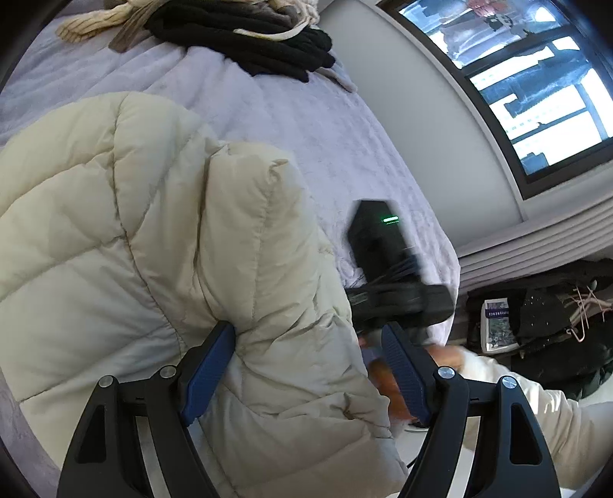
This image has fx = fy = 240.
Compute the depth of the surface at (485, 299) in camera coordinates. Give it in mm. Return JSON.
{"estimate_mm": 924}
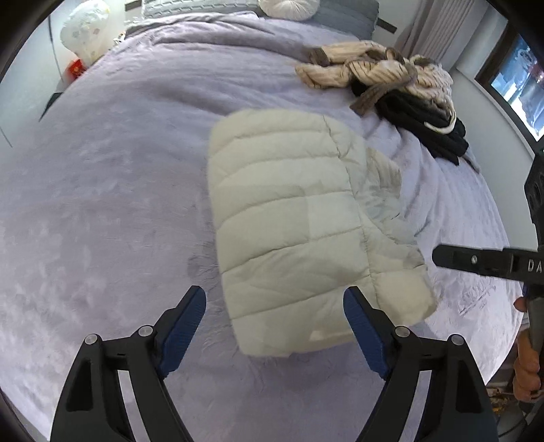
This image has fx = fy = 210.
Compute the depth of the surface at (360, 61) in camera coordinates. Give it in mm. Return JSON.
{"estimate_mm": 411}
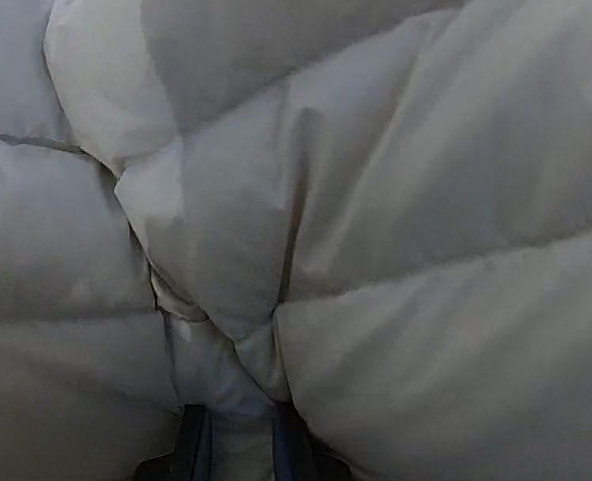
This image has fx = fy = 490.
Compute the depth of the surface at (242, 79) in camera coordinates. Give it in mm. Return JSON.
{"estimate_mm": 92}
